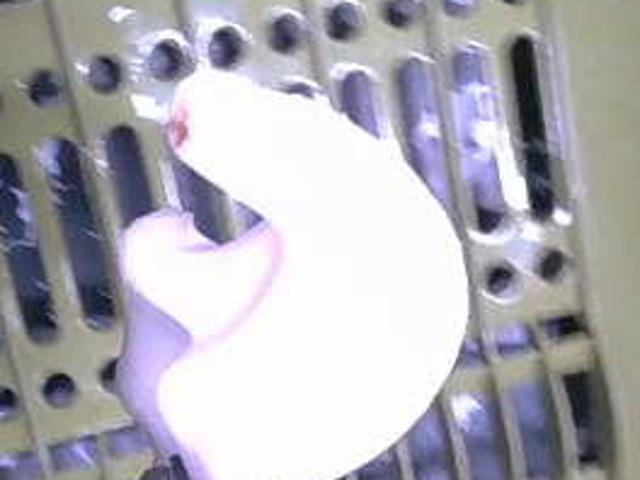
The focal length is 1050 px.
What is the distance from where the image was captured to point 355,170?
12.7 cm

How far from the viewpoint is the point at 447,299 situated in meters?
0.132

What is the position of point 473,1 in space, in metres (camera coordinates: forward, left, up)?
(0.287, -0.039, 0.061)

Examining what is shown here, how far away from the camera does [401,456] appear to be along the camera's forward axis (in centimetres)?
29.6

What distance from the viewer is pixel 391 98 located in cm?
28.4

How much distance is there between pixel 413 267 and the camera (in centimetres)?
12.9

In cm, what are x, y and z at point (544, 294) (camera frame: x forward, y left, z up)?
(30.1, -6.2, -1.6)

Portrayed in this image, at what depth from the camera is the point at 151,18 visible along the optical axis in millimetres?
267

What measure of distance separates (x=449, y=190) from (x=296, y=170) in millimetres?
169

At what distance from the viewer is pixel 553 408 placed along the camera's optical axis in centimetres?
30.7

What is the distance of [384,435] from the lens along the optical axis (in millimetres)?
133

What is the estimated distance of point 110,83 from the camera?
27.0cm

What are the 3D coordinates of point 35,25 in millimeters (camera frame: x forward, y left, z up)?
(261, 71, 53)

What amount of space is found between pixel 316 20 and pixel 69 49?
0.063 m
